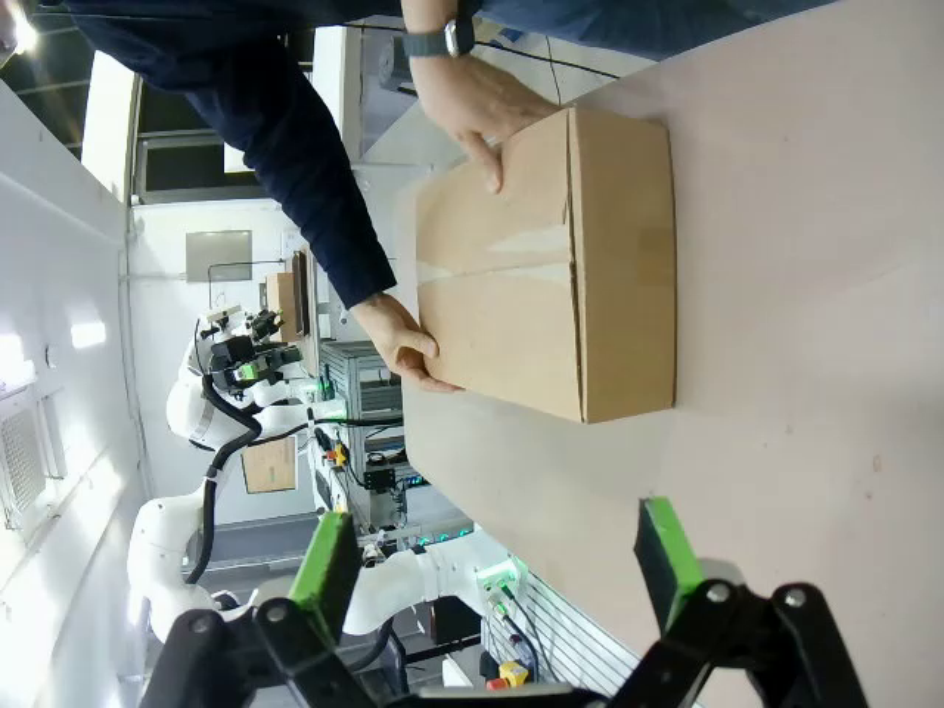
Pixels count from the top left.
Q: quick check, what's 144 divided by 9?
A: 144 divided by 9 is 16.
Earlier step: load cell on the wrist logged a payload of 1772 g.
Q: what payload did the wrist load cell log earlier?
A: The wrist load cell logged 1772 g.
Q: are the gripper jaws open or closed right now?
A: The gripper jaws are open, with a wide gap between them.
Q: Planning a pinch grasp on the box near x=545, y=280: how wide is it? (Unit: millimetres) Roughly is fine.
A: 235
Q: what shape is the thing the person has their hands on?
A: rectangular box shape
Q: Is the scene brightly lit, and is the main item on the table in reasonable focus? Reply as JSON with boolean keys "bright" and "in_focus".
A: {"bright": true, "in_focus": true}
